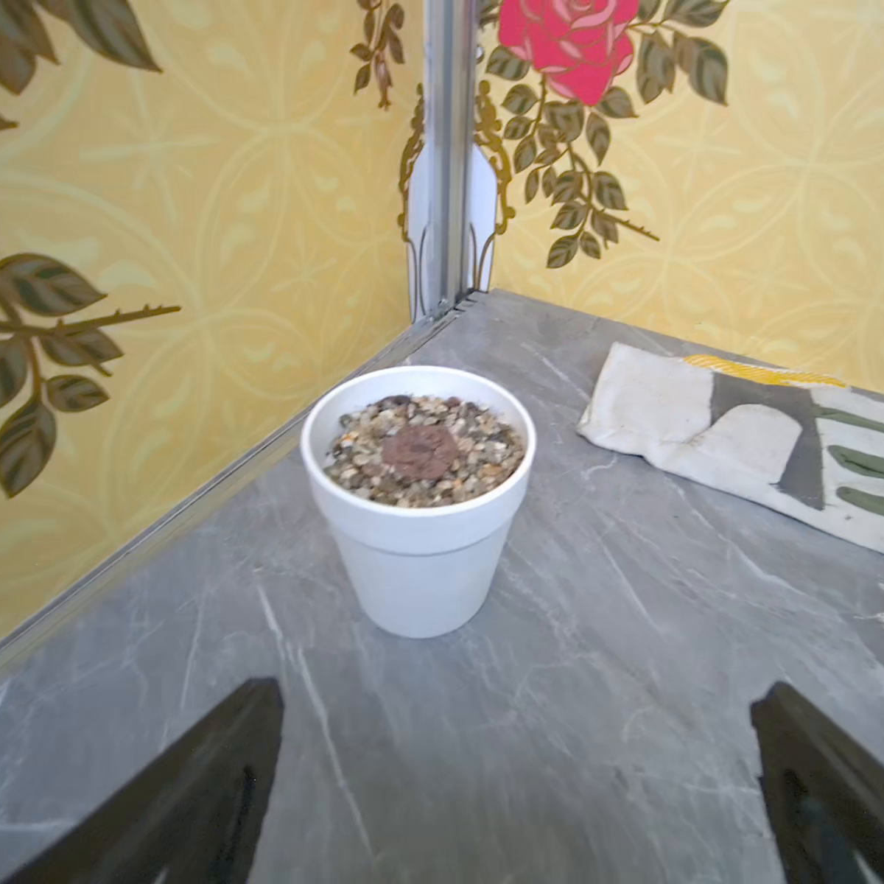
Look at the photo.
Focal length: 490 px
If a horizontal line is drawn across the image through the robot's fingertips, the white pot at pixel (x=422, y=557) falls above it.
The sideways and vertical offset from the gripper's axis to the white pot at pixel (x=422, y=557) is 3 centimetres left and 3 centimetres down.
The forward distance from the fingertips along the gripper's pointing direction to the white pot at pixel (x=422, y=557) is 8 centimetres.
